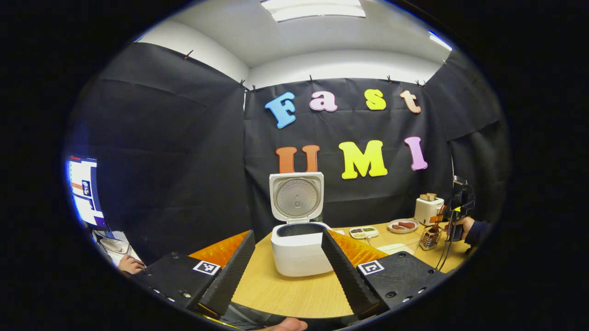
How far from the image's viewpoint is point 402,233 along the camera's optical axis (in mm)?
517

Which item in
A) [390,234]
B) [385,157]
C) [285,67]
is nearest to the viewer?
[390,234]

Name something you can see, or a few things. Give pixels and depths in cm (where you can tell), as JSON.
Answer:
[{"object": "white rice cooker", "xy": [299, 253], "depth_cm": 32.7}, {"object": "wooden table", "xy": [294, 294]}, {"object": "monitor", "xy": [85, 191]}]

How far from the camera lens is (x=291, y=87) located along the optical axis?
1.11m

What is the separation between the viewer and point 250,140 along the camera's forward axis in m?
1.06

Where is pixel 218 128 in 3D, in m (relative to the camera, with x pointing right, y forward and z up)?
(-0.503, 0.857, 0.299)

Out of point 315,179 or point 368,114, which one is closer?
point 315,179

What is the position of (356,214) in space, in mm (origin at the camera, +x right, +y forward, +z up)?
(423, 874, -350)

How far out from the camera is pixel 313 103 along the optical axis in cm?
104.2

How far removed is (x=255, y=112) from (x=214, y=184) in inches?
28.74

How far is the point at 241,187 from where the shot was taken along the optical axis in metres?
0.96

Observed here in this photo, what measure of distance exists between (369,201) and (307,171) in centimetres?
48.8

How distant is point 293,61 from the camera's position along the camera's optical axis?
1.66 m

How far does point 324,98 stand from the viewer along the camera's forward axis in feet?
3.38

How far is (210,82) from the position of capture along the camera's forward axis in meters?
0.77

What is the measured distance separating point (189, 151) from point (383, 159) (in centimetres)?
122.9

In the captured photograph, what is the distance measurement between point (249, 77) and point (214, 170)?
185.2cm

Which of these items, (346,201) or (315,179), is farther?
(346,201)
